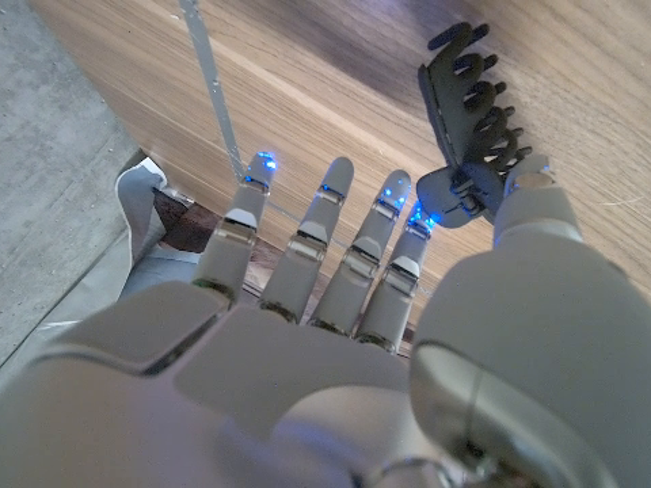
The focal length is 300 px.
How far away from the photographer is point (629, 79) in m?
0.128

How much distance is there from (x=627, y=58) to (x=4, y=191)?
62.1 centimetres

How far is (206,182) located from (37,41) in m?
0.245

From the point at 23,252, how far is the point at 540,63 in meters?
0.667

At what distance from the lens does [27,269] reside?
1.683ft

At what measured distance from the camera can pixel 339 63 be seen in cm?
20.3

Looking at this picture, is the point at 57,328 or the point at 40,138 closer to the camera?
the point at 40,138

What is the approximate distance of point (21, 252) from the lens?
0.489 meters

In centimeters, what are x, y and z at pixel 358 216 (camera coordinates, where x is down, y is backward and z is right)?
(-3.2, -37.6, 4.3)

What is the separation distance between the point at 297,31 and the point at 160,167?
0.530m

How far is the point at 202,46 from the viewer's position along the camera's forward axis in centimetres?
26.1

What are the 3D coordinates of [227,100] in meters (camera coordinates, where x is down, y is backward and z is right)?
(-0.130, -0.310, -0.095)

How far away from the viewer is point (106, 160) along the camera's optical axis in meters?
0.551

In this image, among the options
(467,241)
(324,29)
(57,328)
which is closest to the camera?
(324,29)

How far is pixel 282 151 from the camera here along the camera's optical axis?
337 mm

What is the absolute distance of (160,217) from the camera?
719 millimetres

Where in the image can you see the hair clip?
[468, 100]

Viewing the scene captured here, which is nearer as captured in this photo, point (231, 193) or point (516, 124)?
point (516, 124)
